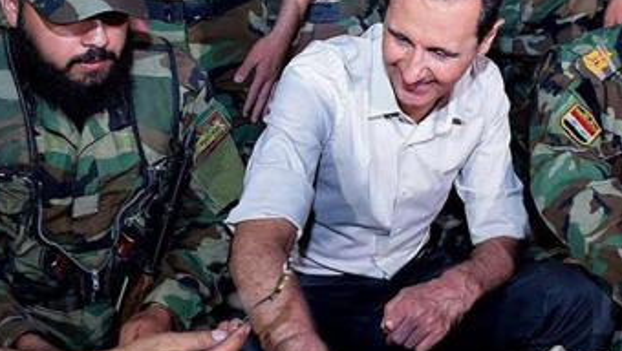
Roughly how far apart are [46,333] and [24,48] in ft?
2.86

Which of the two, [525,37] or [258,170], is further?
[525,37]

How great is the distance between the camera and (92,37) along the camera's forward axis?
2.99 meters

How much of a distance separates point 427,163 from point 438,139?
0.29 feet

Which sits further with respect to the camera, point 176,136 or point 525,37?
point 525,37

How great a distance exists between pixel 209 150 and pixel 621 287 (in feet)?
4.70

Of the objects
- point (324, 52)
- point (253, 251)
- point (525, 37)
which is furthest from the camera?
point (525, 37)

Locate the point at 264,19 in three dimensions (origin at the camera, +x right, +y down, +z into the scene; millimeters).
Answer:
(-195, -672, 4224)

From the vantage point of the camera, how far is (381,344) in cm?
317

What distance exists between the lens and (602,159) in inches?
132

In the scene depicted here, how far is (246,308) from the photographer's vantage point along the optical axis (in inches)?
98.3

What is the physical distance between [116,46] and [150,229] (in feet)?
2.01

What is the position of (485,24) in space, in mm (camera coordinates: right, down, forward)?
(545, -470, 2979)

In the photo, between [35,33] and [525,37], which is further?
[525,37]

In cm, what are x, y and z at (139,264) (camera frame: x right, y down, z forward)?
(-56, 29, 323)

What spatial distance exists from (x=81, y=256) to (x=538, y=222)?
1762 mm

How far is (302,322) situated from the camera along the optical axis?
2334 millimetres

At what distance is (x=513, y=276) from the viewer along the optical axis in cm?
332

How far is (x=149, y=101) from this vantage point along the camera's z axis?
3.25m

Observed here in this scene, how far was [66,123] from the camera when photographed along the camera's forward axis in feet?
10.2

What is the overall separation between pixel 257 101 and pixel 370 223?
0.96 meters

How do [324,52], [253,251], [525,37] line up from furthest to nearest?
[525,37], [324,52], [253,251]

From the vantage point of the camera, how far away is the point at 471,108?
10.9 feet
